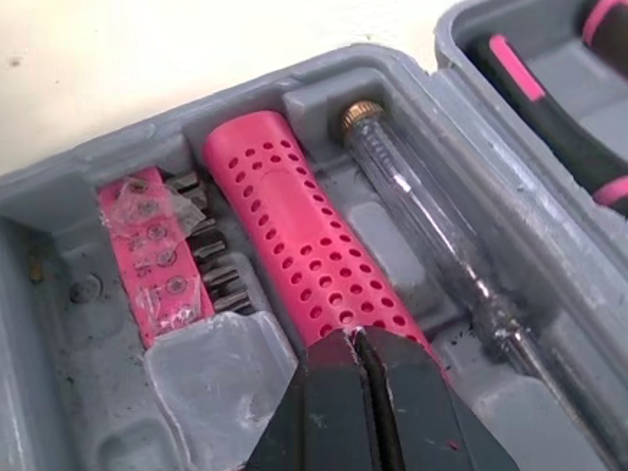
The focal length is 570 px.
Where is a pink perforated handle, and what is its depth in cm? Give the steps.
Position in the image: (306, 251)
Opposite edges: (269, 276), (347, 225)
Span in pixels = √((347 - 269)² + (276 - 225)²) = 93 px
Physical span ≈ 2.0 cm
Depth = focal length × physical span / span in pixels = 570 × 2.0 / 93 = 12.3 cm
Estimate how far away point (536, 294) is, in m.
0.110
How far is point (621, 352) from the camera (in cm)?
9.8
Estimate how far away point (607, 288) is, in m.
0.102
